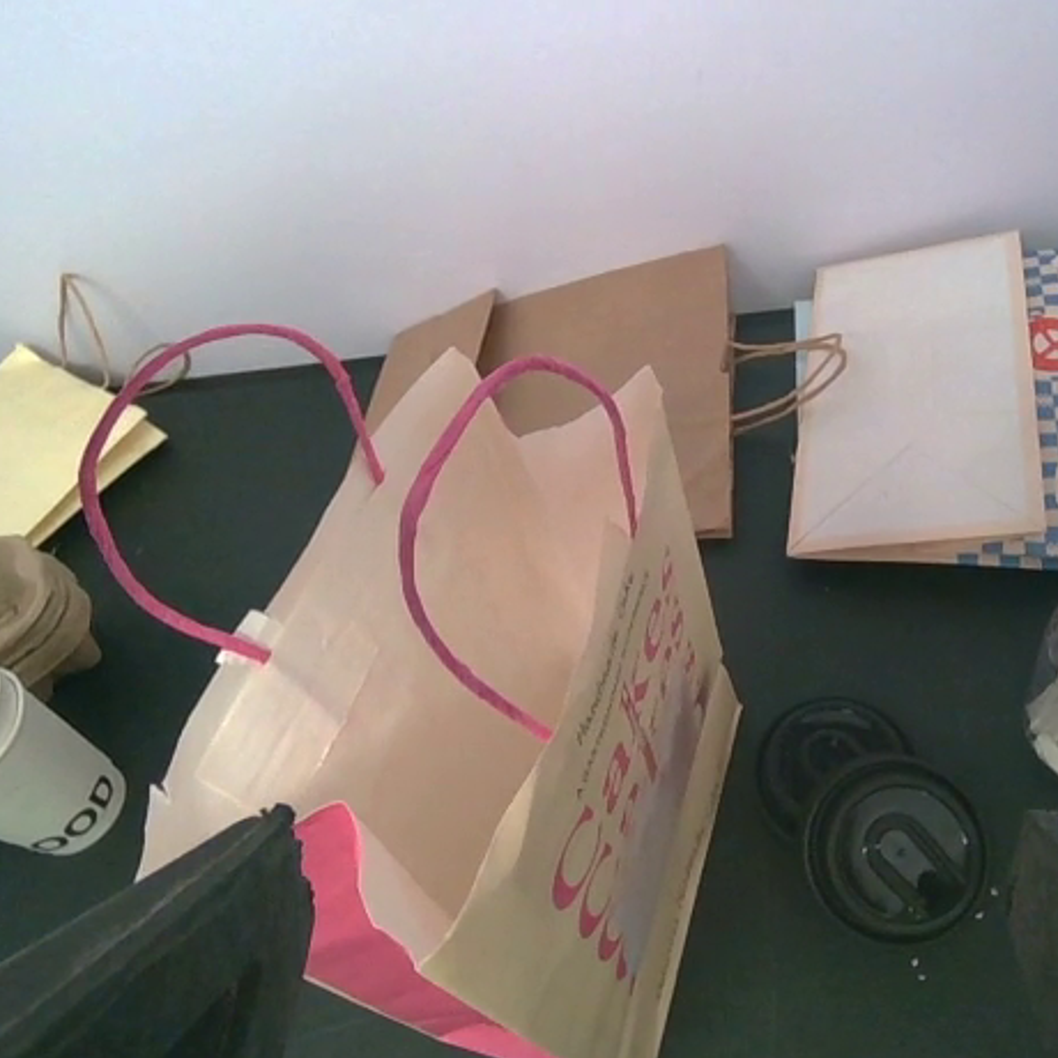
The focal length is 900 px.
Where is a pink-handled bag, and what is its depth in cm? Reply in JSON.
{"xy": [408, 695], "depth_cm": 34.2}
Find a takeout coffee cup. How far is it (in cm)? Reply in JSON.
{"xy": [1, 769], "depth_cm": 47.9}
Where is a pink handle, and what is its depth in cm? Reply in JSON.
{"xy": [164, 612], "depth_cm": 25.5}
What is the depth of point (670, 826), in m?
0.394
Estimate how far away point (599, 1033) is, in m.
0.330
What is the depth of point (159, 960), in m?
0.073
